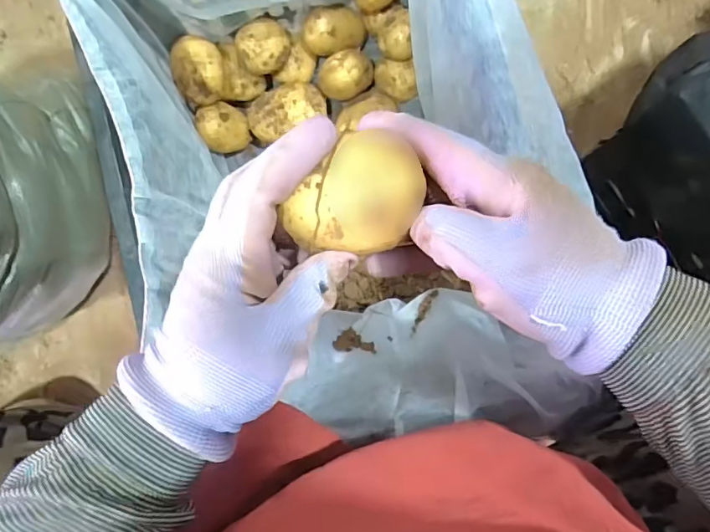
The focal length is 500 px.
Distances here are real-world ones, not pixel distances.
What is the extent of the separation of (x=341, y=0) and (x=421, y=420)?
494 mm

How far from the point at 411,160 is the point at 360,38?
0.44 m

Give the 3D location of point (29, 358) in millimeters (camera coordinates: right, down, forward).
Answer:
(-455, 130, 696)

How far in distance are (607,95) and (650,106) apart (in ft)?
0.84

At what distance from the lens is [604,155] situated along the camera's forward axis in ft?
1.78

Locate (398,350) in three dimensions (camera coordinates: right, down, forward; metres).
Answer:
(0.045, 0.086, 0.508)

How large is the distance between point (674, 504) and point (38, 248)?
1.785 ft

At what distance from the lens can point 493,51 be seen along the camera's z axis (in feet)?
1.25

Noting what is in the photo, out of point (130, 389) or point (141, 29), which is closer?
point (130, 389)

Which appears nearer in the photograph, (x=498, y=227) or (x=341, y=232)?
(x=498, y=227)

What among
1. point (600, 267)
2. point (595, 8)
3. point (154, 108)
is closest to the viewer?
point (600, 267)

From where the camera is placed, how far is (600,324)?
0.21m

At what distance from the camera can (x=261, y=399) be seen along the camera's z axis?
23.0cm

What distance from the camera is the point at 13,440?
30.8cm

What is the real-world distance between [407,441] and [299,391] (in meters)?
0.19

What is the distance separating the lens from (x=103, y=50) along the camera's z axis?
42.0 centimetres

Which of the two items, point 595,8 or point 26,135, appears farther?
point 595,8

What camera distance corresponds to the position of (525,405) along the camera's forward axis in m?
0.37

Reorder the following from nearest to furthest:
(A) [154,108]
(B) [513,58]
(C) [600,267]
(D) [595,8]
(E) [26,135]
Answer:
(C) [600,267]
(B) [513,58]
(A) [154,108]
(E) [26,135]
(D) [595,8]

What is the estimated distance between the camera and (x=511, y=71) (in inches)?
15.03

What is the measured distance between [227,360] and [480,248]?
12.0 cm

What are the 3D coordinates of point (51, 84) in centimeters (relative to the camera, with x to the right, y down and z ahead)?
(-36.6, -21.9, 60.0)

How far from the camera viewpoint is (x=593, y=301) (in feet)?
0.67
